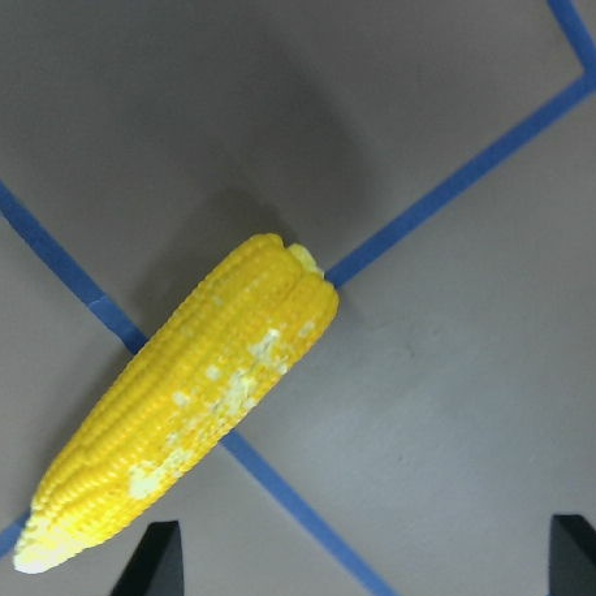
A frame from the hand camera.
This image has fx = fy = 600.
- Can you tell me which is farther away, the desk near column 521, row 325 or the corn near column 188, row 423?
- Farther: the desk
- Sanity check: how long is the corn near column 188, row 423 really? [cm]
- Around 18.3 cm long.
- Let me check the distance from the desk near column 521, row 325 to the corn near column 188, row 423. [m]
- About 0.165 m.
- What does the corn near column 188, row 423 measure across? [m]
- I'd say 0.048 m.
